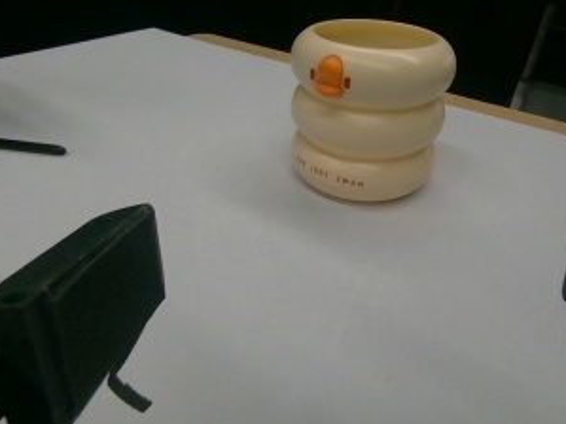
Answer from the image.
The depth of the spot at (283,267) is 223 mm.
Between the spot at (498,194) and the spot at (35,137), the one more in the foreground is the spot at (498,194).
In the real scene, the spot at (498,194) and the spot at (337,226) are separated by 125 mm, point to point.
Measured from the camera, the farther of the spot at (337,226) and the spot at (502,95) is the spot at (502,95).
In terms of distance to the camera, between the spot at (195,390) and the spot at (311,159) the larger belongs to the spot at (311,159).
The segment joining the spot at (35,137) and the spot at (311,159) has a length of 229 mm.
